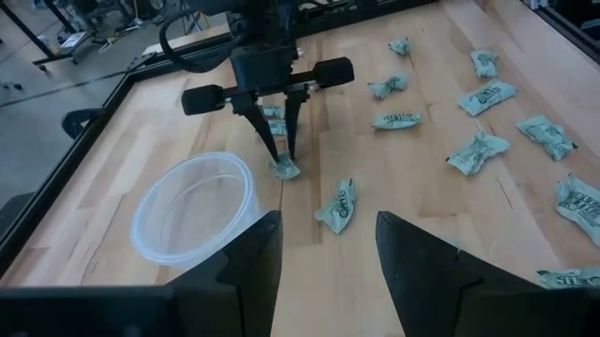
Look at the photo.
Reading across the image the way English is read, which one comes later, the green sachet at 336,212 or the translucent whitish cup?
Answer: the green sachet
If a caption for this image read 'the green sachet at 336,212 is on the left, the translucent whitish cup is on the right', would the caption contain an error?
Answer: yes
